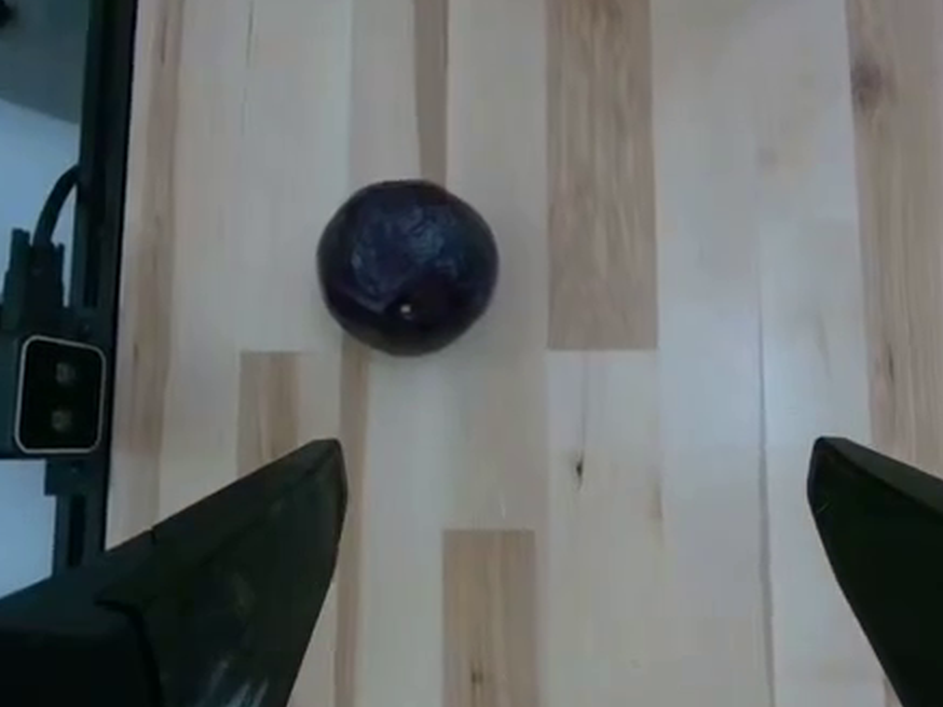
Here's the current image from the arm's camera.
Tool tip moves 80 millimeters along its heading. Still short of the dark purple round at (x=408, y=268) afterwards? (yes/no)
Yes
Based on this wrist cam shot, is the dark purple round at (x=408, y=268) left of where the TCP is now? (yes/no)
Yes
